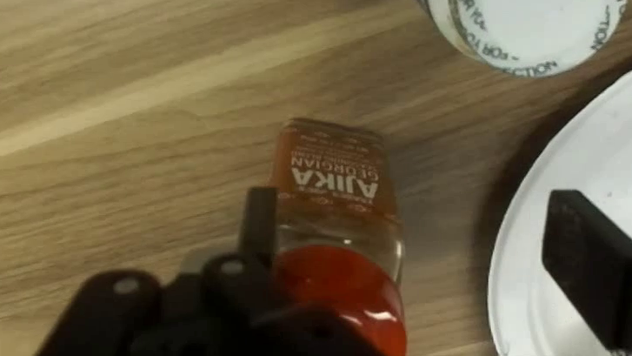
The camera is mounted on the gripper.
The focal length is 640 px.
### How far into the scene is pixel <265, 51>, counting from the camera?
9.5 inches

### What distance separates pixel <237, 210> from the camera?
10.7 inches

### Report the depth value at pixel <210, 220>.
10.8 inches

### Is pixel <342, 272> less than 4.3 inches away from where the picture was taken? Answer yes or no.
no

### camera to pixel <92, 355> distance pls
3.8 inches

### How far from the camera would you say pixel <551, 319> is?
11.0 inches

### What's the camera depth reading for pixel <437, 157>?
10.2 inches

